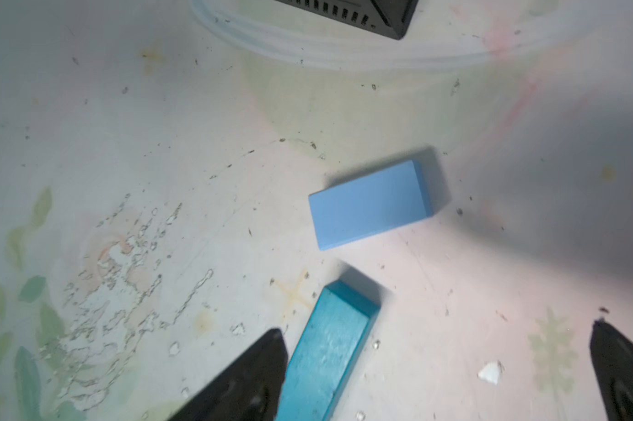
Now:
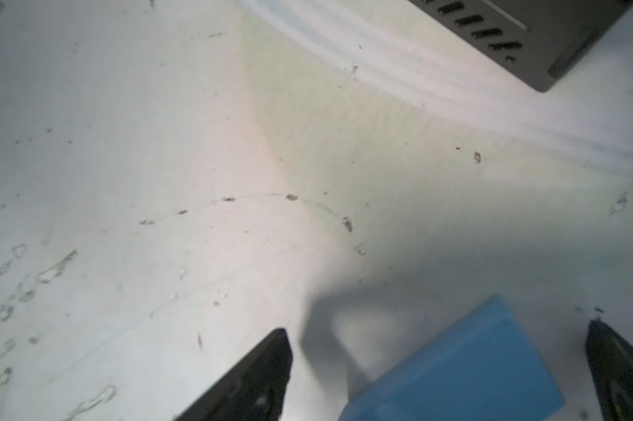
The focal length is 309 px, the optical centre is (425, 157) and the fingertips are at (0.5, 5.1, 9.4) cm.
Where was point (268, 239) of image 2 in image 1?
[274, 166]
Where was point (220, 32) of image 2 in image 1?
[231, 65]
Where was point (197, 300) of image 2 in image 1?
[244, 210]
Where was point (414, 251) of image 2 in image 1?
[350, 148]
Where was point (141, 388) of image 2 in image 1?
[224, 265]
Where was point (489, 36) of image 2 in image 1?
[356, 18]
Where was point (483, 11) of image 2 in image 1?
[344, 6]
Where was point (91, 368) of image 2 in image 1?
[199, 263]
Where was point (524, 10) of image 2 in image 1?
out of view
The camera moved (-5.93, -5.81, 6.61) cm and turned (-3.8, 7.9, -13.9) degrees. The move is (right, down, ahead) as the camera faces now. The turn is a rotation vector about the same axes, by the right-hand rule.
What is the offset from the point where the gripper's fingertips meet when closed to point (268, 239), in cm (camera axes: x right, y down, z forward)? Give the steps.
Match in image 1: (274, 166)
Lens distortion: small
Corrected for the turn = (274, 166) rotated by (3.8, -7.9, 13.9) degrees = (222, 100)
Parallax in y = 100 - 239 = -139 px
Pixels from centre = 100 - 157 = -57 px
Depth = (focal length * move down - pixels from centre * move ahead) / parallax = (309 * (-5.81) - (-57) * 6.61) / (-139) = (-1795.29 - (-376.77)) / (-139) = -1418.52 / (-139) = 10.2 cm
Right of the camera = (x - centre x) * depth / focal length = (268 - 425) * 10.2 / 309 = -5.2 cm
Down from the camera = (y - centre y) * depth / focal length = (239 - 157) * 10.2 / 309 = 2.7 cm
From the fingertips = (right, down, depth) - fingertips = (-5.2, 2.7, 10.2) - (0.5, 5.1, 9.4) = (-5.7, -2.4, 0.8) cm
Would the fingertips close on that exact spot? no
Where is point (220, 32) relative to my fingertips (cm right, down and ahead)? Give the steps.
Match in image 1: (231, 65)
Lens distortion: small
Corrected for the turn = (231, 65) rotated by (3.8, -7.9, 13.9) degrees = (195, -24)
Parallax in y = -24 - 32 = -56 px
Pixels from centre = -24 - 157 = -181 px
Depth = (focal length * move down - pixels from centre * move ahead) / parallax = (309 * (-5.81) - (-181) * 6.61) / (-56) = (-1795.29 - (-1196.41)) / (-56) = -598.88 / (-56) = 10.7 cm
Right of the camera ≈ -7.2 cm
Down from the camera ≈ -4.1 cm
From the fingertips = (right, down, depth) - fingertips = (-7.2, -4.1, 10.7) - (0.5, 5.1, 9.4) = (-7.7, -9.2, 1.3) cm
Would the fingertips close on that exact spot? no
